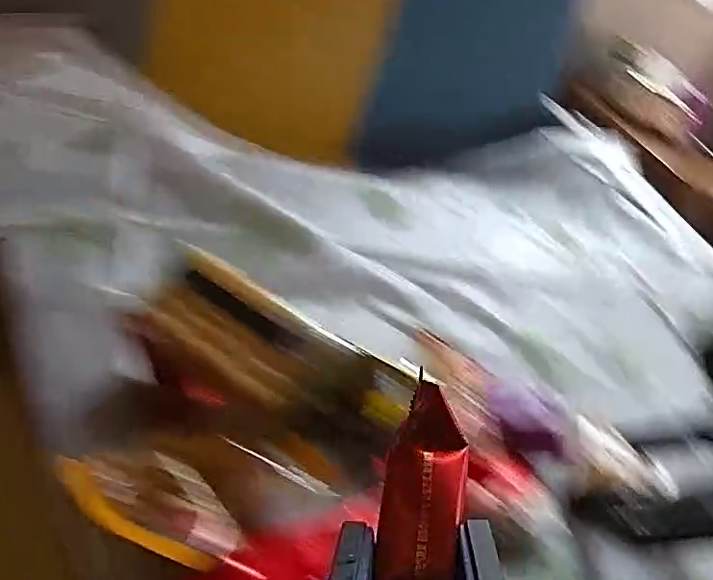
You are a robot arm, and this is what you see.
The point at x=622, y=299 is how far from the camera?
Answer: 55.5cm.
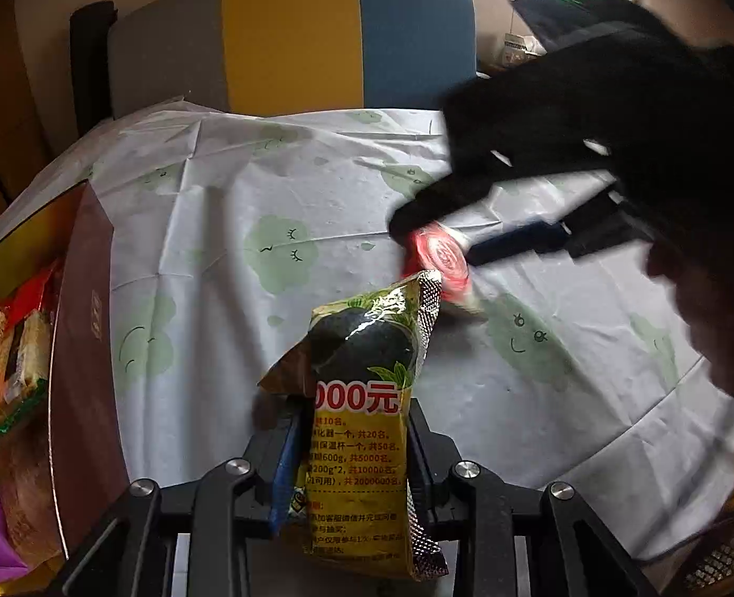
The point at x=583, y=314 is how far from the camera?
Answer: 17.6cm.
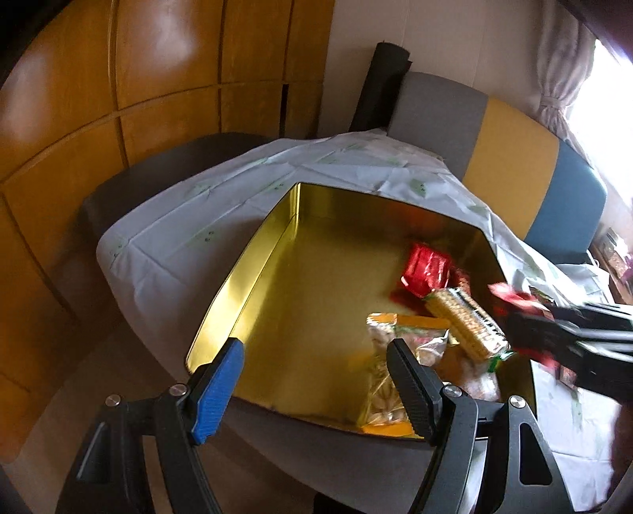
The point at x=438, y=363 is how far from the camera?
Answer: 17.3cm.
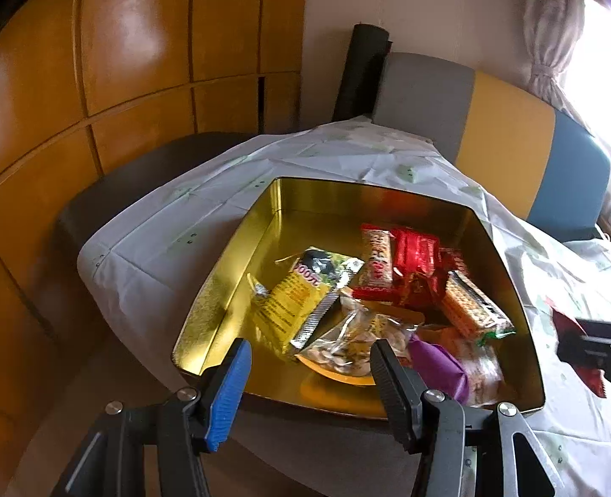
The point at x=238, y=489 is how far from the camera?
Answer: 44.1cm.
